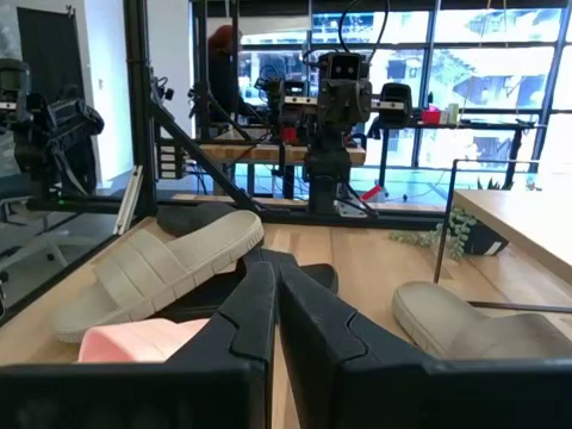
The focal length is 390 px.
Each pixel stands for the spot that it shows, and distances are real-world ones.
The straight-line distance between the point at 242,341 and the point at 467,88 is 451.6 centimetres.
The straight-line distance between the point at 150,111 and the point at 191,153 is 11.4 centimetres.
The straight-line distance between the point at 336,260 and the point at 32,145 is 62.1 centimetres.
